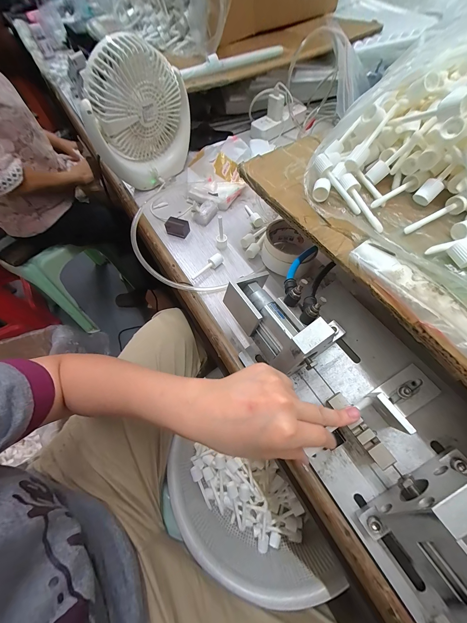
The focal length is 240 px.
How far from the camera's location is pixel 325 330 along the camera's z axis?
23.3 centimetres

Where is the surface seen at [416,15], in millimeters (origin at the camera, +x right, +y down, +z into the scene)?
(496, -800, 658)

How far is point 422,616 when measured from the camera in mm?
203

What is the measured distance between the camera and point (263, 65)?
55.4 cm

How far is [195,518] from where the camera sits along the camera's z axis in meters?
0.395

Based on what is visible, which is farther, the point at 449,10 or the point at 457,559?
the point at 449,10

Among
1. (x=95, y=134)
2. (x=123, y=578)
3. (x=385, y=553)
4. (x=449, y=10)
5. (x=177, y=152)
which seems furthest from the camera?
(x=449, y=10)

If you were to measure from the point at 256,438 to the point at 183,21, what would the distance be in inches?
35.24

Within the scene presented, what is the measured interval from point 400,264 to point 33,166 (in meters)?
0.900

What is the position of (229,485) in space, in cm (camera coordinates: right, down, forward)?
(-0.8, 32.6, 45.6)

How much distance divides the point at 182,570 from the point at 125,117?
0.690 meters

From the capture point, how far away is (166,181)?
53.5 centimetres

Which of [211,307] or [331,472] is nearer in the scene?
[331,472]

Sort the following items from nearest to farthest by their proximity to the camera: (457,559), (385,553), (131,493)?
1. (457,559)
2. (385,553)
3. (131,493)

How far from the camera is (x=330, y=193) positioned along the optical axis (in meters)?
0.288

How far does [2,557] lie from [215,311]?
0.990 feet

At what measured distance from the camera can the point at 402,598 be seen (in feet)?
0.692

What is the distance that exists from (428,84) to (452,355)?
10.97 inches

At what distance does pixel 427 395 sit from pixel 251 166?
34.5 cm

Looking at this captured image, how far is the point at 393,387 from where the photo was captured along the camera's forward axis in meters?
0.253

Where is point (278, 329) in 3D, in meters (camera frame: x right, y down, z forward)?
(0.047, 0.019, 0.253)

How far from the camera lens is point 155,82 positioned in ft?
1.367
